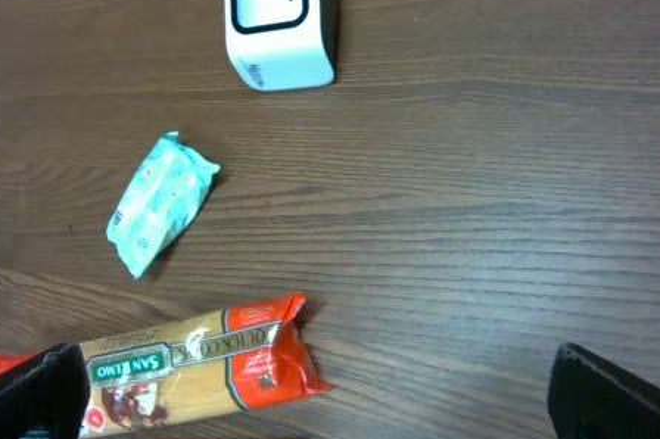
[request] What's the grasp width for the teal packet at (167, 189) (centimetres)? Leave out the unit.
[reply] 7.0
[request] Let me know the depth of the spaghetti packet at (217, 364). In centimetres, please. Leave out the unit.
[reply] 35.6
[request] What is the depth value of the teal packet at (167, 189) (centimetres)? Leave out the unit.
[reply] 44.1
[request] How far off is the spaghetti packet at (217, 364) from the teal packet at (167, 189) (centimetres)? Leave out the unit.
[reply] 17.0
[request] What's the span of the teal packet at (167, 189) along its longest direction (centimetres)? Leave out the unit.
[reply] 12.2
